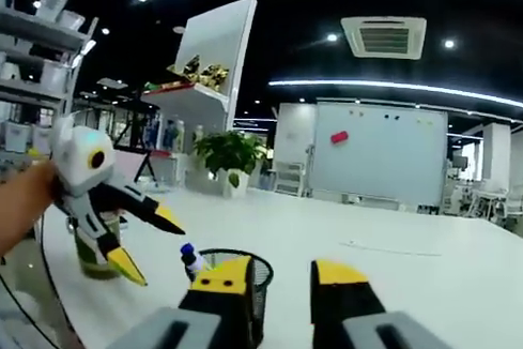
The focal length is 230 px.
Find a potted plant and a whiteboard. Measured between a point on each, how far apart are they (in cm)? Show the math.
Potted plant: pixel (232, 152), depth: about 97.6 cm
Whiteboard: pixel (391, 156), depth: about 129.2 cm
Difference across the image: about 89.1 cm
Depth difference = 129.2 - 97.6 = 31.6 cm
Distance = sqrt(difference across the image^2 + depth difference^2) = sqrt(89.1^2 + 31.6^2) = 94.5 cm
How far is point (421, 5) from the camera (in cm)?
197.7
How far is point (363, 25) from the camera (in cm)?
206.4
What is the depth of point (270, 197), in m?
1.176
